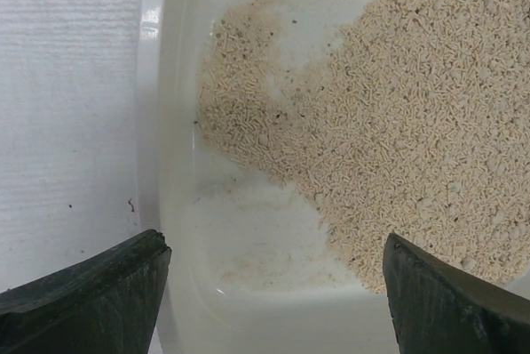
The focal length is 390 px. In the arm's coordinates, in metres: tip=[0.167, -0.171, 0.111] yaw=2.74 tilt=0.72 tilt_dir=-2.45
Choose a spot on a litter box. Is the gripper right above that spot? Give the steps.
Litter box: pixel (275, 327)
Spot straight below the gripper: (220, 184)
Offset right in the image ≈ 0.035 m
Offset up in the image ≈ -0.108 m
Image right, in the arm's axes = (cos(yaw), sin(yaw)) = (cos(2.74), sin(2.74)) = (-0.920, 0.391)
Image up, in the arm's axes = (-sin(yaw), cos(yaw)) = (-0.391, -0.920)
Move = offset right × image right + offset up × image up = 0.035 × (-0.920, 0.391) + (-0.108) × (-0.391, -0.920) = (0.010, 0.113) m
New position = tip + move = (0.167, -0.171) + (0.010, 0.113) = (0.177, -0.058) m
Length of the move = √(0.010² + 0.113²) = 0.113 m
Lined up (within 0.02 m)? 0.113 ≥ 0.02, so no
